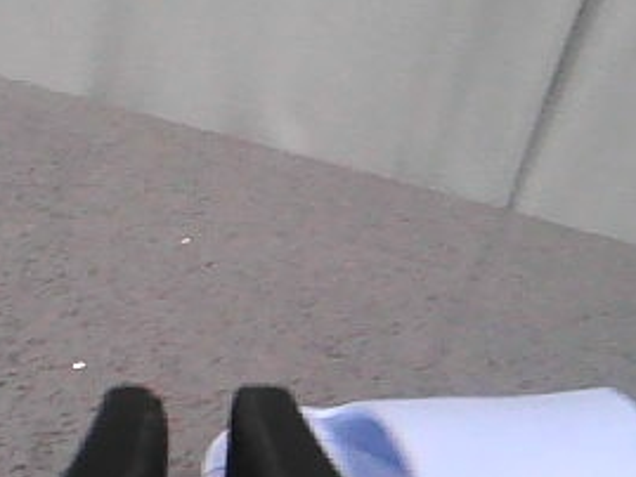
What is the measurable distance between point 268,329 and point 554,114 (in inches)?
12.10

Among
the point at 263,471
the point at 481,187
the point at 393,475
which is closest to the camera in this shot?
the point at 263,471

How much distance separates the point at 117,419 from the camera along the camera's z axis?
0.341ft

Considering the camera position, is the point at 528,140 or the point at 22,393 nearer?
the point at 22,393

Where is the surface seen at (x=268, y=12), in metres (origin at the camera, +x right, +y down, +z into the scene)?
(-0.028, -0.127, 0.651)

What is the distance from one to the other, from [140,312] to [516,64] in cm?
33.1

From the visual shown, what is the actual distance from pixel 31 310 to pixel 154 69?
27.7 cm

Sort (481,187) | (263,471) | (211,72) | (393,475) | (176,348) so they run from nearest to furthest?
(263,471), (393,475), (176,348), (211,72), (481,187)

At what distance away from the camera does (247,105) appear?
669 millimetres

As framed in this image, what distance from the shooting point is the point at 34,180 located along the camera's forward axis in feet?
1.678

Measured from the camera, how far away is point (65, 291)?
0.429 metres

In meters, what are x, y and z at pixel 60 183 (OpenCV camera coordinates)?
(-0.116, -0.025, 0.519)

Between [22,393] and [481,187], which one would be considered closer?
[22,393]

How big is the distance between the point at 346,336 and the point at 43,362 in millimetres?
140

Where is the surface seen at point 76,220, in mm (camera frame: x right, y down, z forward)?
(-102, -7, 488)

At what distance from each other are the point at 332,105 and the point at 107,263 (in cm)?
24.6

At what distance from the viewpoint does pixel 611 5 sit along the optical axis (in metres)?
0.672

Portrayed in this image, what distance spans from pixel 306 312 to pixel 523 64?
0.873ft

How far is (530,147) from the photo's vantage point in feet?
2.314

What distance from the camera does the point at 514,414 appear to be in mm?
348

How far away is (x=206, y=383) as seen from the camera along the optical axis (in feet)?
1.326

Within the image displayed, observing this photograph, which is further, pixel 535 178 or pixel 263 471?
pixel 535 178

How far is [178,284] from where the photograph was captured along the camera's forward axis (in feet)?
1.530
